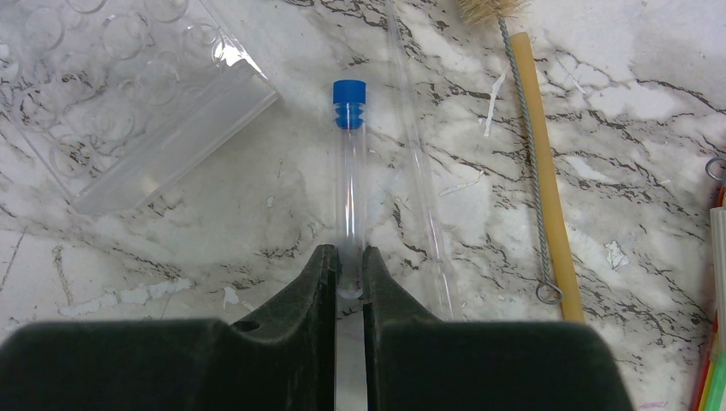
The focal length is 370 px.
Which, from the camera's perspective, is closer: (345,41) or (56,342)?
(56,342)

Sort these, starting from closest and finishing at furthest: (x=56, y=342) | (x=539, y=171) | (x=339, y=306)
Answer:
(x=56, y=342), (x=339, y=306), (x=539, y=171)

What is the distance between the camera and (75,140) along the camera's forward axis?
0.507 ft

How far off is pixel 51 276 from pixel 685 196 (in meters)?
0.267

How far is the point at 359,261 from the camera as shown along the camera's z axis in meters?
0.122

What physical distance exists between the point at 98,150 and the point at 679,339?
253 mm

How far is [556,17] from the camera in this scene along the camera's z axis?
0.145m

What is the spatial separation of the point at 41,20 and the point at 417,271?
186 millimetres

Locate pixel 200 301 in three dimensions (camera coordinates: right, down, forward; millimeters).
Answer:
(-70, 40, 157)

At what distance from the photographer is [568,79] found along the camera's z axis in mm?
147

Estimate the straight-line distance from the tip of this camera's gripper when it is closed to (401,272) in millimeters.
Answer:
22

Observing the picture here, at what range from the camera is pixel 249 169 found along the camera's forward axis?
0.153m

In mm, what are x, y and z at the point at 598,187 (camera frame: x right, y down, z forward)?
(94, -8, 149)

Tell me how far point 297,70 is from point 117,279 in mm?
117

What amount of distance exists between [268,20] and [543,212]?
13.5 cm

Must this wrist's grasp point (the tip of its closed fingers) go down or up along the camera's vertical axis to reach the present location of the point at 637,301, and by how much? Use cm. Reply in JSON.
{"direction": "down", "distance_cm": 2.0}

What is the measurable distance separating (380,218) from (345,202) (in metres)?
0.016

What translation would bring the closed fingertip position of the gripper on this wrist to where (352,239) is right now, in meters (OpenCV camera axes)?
(0.000, -0.006, 0.004)

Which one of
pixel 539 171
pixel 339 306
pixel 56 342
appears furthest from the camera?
pixel 539 171

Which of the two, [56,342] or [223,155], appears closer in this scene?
[56,342]

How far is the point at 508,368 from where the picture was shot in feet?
0.100

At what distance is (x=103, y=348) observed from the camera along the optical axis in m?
0.032

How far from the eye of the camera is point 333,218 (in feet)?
0.502

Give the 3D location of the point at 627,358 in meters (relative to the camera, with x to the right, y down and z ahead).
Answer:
(0.109, 0.062, 0.152)

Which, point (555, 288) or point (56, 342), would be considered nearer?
point (56, 342)

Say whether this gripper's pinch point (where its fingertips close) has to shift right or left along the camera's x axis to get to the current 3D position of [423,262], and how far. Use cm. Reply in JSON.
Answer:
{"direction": "right", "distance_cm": 2.9}

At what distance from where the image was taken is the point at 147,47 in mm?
151
